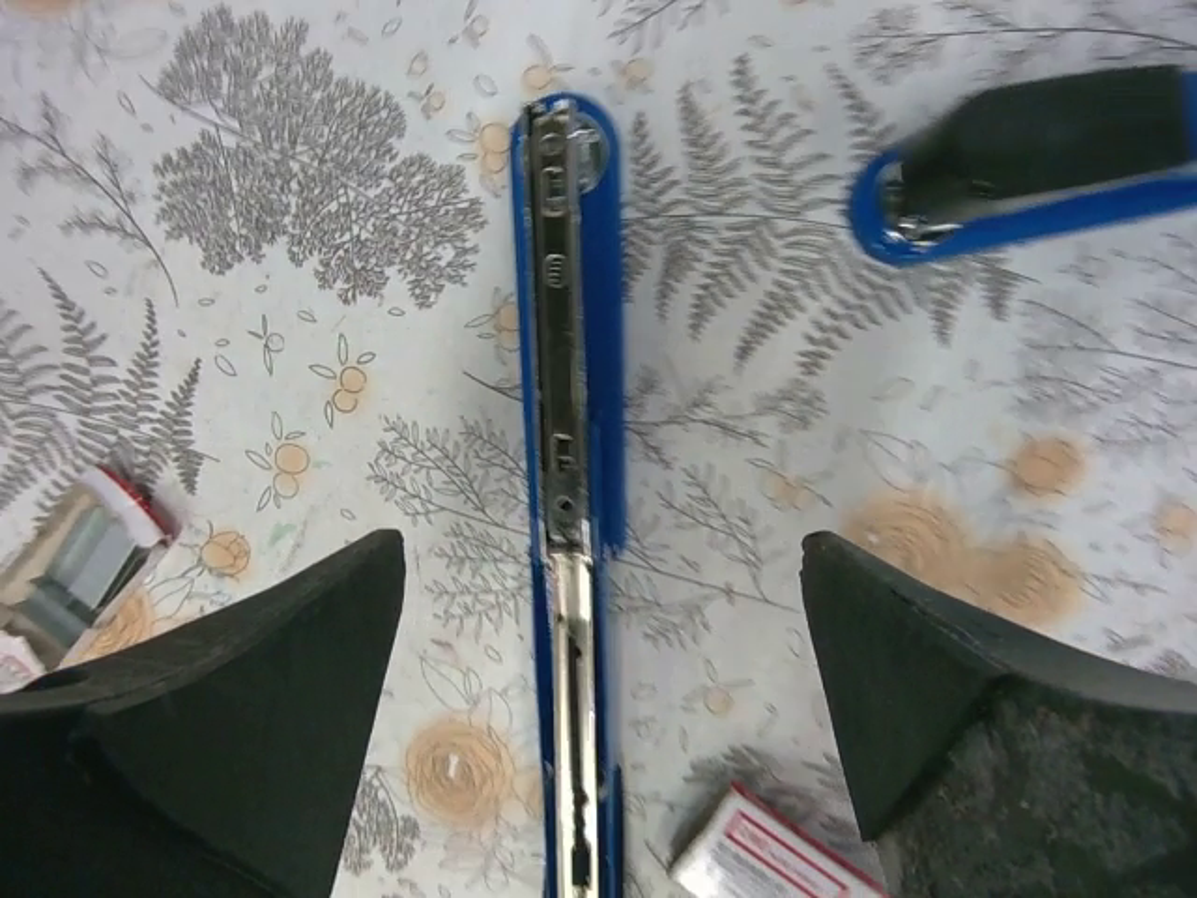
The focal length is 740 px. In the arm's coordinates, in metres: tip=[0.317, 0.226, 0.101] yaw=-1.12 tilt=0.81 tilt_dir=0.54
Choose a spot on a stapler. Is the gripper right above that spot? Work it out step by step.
Stapler: pixel (563, 139)
Spot straight below the gripper: (633, 493)
Error right in the image ~ -0.019 m
Error up in the image ~ 0.108 m
Image right, in the arm's axes = (cos(yaw), sin(yaw)) = (cos(-1.12), sin(-1.12)) = (0.436, -0.900)
Image up, in the arm's axes = (-sin(yaw), cos(yaw)) = (0.900, 0.436)
Move = error right * image right + error up * image up = -0.019 * (0.436, -0.900) + 0.108 * (0.900, 0.436) = (0.089, 0.064) m
Target = tip + move = (0.317, 0.226) + (0.089, 0.064) = (0.406, 0.290) m
Length of the move = sqrt(0.089**2 + 0.064**2) = 0.110 m
Lined up (within 0.02 m)? 0.110 >= 0.02, so no
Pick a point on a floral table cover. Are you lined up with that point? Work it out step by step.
Floral table cover: pixel (259, 307)
Spot straight below the gripper: (633, 493)
Error right in the image ~ -0.133 m
Error up in the image ~ 0.064 m
Image right, in the arm's axes = (cos(yaw), sin(yaw)) = (cos(-1.12), sin(-1.12)) = (0.436, -0.900)
Image up, in the arm's axes = (-sin(yaw), cos(yaw)) = (0.900, 0.436)
Move = error right * image right + error up * image up = -0.133 * (0.436, -0.900) + 0.064 * (0.900, 0.436) = (0.000, 0.148) m
Target = tip + move = (0.317, 0.226) + (0.000, 0.148) = (0.317, 0.374) m
Length of the move = sqrt(0.000**2 + 0.148**2) = 0.148 m
Lined up (within 0.02 m)? 0.148 >= 0.02, so no
